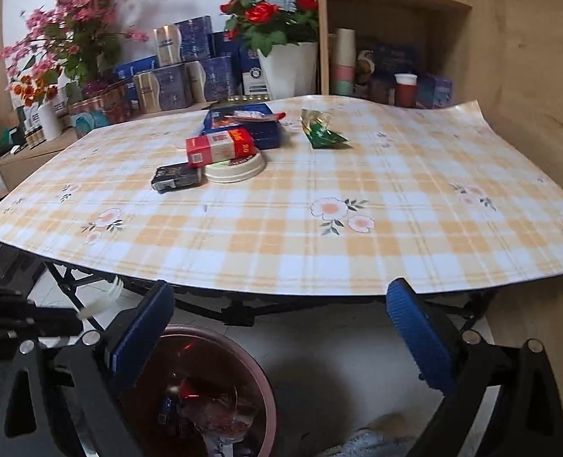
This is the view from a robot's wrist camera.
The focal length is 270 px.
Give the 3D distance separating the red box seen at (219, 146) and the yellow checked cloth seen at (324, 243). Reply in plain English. The actual distance between the red box seen at (219, 146) and the yellow checked cloth seen at (324, 243) is close to 188 millimetres.
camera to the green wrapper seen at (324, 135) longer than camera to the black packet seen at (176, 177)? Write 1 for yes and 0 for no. 1
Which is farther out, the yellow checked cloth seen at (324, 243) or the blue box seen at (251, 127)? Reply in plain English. Of the yellow checked cloth seen at (324, 243) and the blue box seen at (251, 127), the one farther from the camera is the blue box.
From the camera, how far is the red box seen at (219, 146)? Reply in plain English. Along the camera's viewing axis, the red box seen at (219, 146) is 322 millimetres out.
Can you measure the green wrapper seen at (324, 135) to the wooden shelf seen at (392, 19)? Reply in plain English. The distance separating the green wrapper seen at (324, 135) and the wooden shelf seen at (392, 19) is roughly 755 millimetres.
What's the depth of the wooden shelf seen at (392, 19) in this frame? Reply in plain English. The wooden shelf seen at (392, 19) sits 675 millimetres from the camera.
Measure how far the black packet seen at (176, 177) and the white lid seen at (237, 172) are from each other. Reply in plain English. In the real scene, the black packet seen at (176, 177) and the white lid seen at (237, 172) are separated by 79 millimetres, point to point.
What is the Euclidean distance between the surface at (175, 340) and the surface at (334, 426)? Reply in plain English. The vector from the surface at (175, 340) to the surface at (334, 426) has a length of 422 millimetres.
